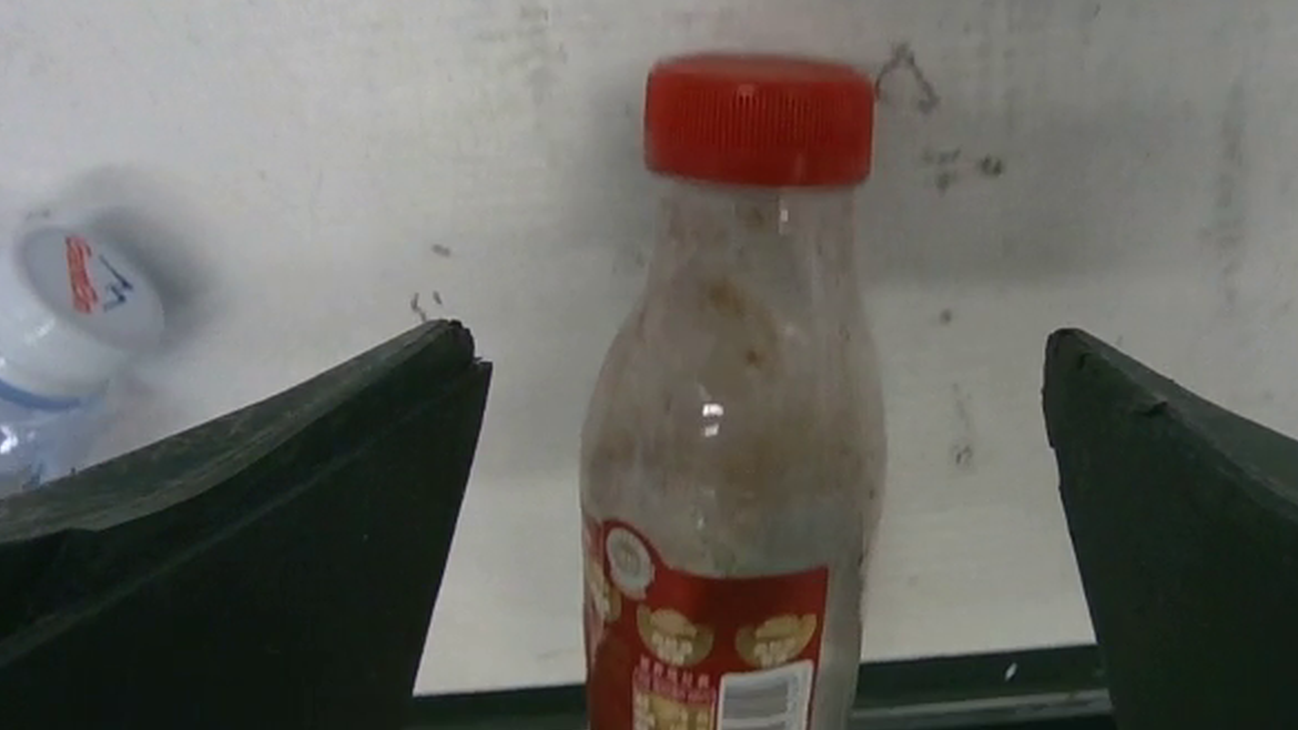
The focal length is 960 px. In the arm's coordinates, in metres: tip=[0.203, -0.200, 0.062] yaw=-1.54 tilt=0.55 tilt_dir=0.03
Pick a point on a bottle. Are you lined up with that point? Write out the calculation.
Bottle: at (733, 458)
Spot straight below the gripper: (760, 303)
Offset right in the picture ≈ -0.004 m
Offset up in the picture ≈ -0.025 m
Picture right, in the arm's axes = (cos(yaw), sin(yaw)) = (cos(-1.54), sin(-1.54)) = (0.031, -1.000)
Picture up, in the arm's axes = (-sin(yaw), cos(yaw)) = (1.000, 0.031)
Move = offset right × picture right + offset up × picture up = -0.004 × (0.031, -1.000) + (-0.025) × (1.000, 0.031) = (-0.025, 0.003) m
Goal = tip + move = (0.203, -0.200) + (-0.025, 0.003) = (0.178, -0.197) m
Length of the move = √((-0.025)² + 0.003²) = 0.025 m
Lined up (within 0.02 m)? 0.025 ≥ 0.02, so no
